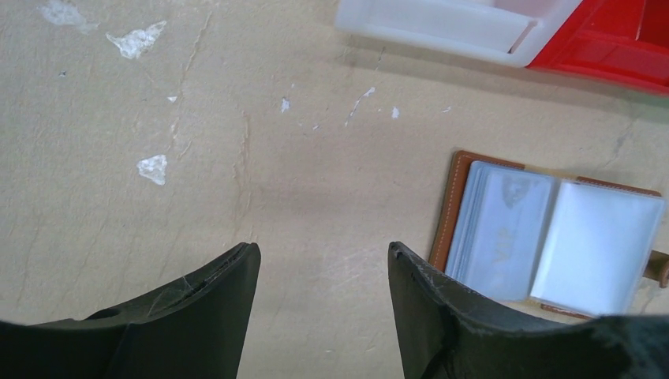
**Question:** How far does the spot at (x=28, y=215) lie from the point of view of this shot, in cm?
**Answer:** 18.6 cm

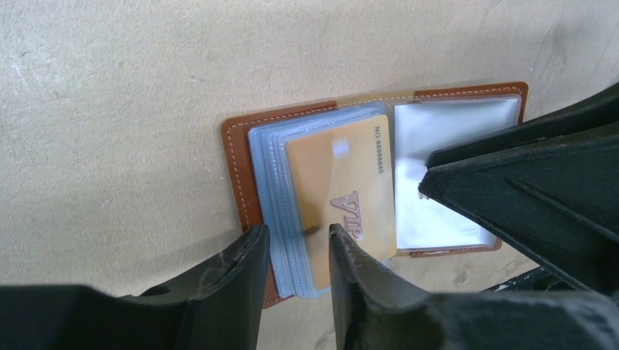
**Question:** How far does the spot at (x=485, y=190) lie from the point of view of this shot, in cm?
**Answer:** 13.5 cm

